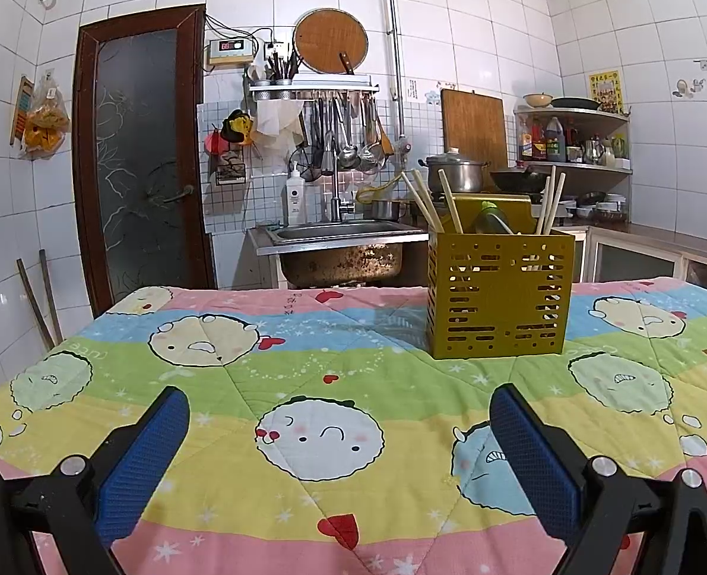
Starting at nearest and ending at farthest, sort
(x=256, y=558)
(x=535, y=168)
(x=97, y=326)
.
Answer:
(x=256, y=558)
(x=97, y=326)
(x=535, y=168)

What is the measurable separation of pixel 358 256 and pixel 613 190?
1756 mm

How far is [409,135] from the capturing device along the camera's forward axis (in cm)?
171.3

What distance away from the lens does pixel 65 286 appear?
4.492ft

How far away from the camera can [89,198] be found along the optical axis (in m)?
1.333

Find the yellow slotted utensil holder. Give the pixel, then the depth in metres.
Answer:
(501, 295), 0.347 metres

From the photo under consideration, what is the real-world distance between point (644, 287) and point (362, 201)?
132.6cm

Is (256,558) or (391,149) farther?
(391,149)

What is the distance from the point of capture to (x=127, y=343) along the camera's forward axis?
1.238 feet

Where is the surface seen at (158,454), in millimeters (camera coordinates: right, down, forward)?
(-53, 46, 83)

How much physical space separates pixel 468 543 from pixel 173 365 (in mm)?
316

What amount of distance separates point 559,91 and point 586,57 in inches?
13.76

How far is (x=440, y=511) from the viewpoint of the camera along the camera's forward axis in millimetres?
180

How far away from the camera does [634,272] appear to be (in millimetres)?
1300

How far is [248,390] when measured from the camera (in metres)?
0.311

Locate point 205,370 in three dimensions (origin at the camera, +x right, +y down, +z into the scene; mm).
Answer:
(-146, 83, 337)

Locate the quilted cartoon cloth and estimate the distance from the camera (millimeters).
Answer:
(242,549), 152 millimeters

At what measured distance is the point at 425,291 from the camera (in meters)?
0.548

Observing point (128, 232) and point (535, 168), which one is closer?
point (128, 232)
